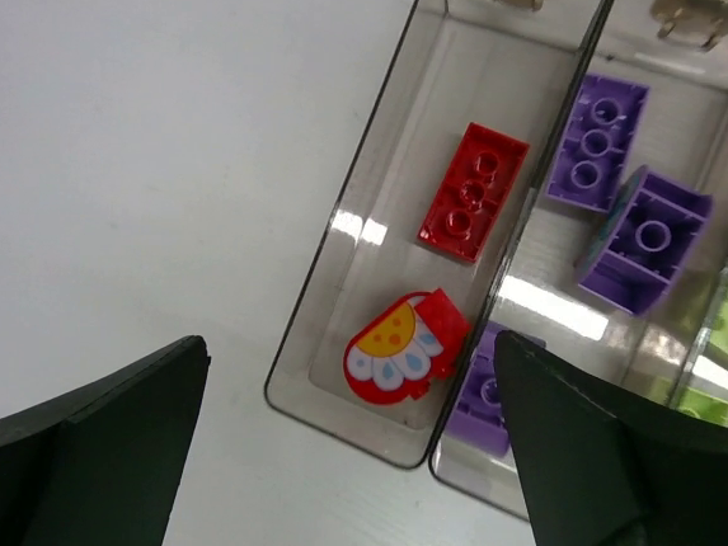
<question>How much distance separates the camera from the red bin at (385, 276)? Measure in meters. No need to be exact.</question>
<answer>Around 0.28 meters.</answer>
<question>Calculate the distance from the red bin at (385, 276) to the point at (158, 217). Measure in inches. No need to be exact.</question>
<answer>Straight line: 6 inches.</answer>
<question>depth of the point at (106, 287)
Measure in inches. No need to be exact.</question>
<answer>Its depth is about 12 inches.</answer>
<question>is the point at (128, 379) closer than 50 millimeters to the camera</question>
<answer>no</answer>
